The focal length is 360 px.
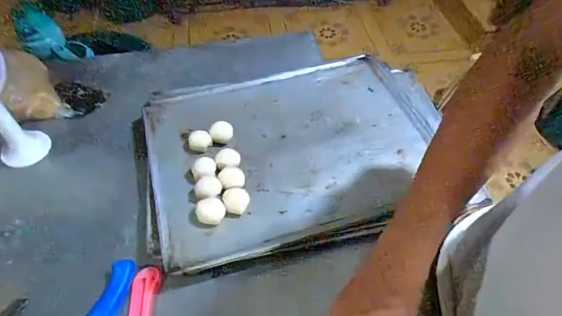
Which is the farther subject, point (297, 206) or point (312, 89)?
point (312, 89)

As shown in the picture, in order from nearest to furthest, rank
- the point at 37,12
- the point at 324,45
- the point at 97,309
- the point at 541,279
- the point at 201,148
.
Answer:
the point at 541,279 < the point at 97,309 < the point at 201,148 < the point at 37,12 < the point at 324,45

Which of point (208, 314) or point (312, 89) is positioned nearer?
point (208, 314)

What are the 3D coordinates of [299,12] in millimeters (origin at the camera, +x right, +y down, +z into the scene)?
(107, -827, 2060)

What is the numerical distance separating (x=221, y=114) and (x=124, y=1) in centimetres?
49.0

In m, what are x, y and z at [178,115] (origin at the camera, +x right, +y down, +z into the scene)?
(-0.178, -0.073, 0.628)

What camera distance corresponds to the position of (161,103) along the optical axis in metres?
0.640

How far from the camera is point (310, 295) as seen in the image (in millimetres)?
524

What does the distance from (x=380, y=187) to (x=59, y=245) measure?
0.494m

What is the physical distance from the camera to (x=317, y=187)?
21.76 inches

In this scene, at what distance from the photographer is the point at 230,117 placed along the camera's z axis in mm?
626

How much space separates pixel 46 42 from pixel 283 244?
0.830 metres

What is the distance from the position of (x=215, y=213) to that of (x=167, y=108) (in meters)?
0.233

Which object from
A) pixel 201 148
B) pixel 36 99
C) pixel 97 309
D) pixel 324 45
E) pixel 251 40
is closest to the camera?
pixel 97 309

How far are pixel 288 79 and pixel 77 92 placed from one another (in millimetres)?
405

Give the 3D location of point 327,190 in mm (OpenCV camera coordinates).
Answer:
(71, 50, 549)

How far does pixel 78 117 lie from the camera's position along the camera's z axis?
0.677m

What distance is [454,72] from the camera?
1577 millimetres

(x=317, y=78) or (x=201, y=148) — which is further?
(x=317, y=78)

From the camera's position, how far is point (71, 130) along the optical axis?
68.3cm

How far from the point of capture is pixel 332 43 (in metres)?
2.167

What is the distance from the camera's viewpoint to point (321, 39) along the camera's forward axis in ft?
6.944

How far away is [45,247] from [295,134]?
1.373 feet
